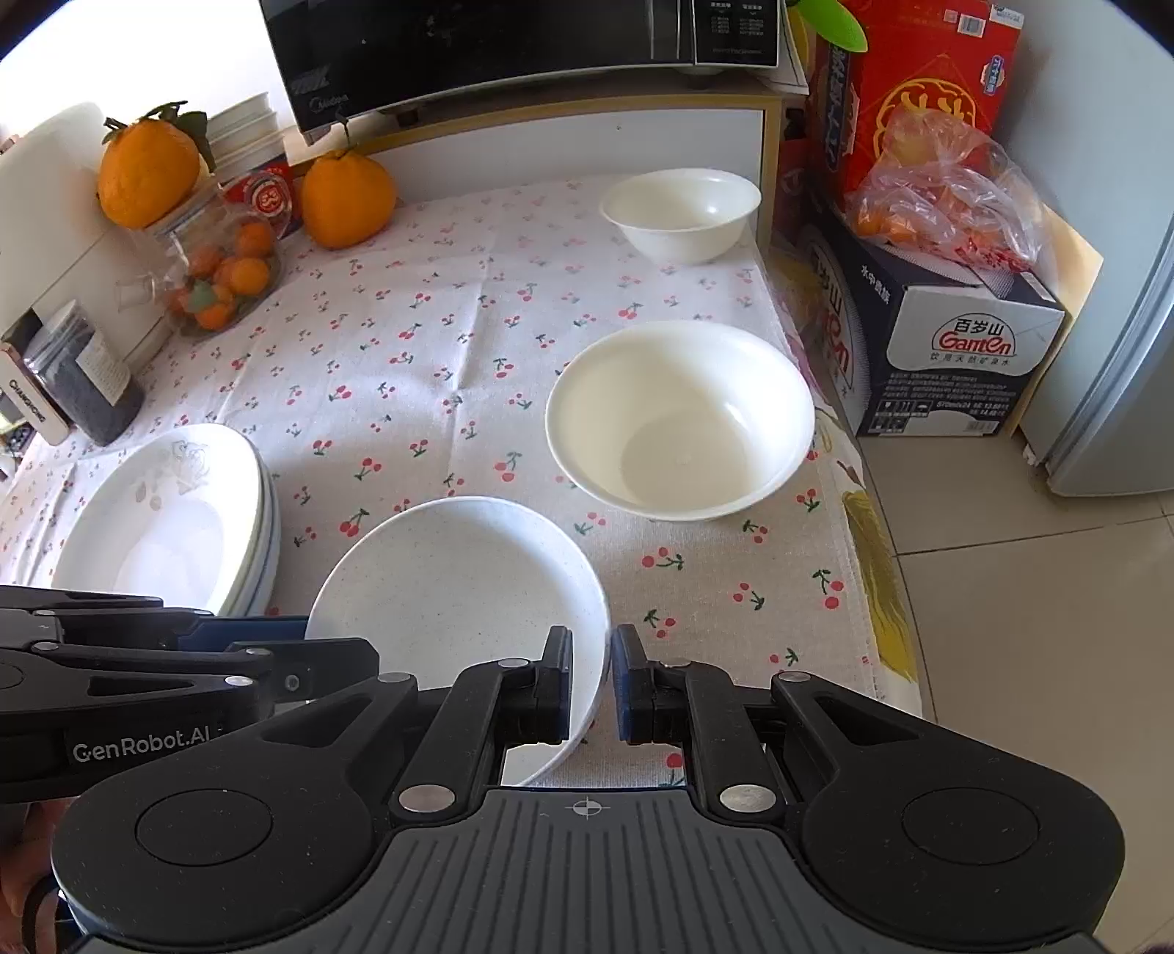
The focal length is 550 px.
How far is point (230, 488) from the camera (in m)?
0.250
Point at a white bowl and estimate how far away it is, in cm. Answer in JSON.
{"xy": [670, 419], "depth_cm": 28.0}
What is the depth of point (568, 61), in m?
0.358
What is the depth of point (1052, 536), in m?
0.538
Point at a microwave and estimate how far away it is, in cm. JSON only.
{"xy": [434, 54], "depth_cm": 34.3}
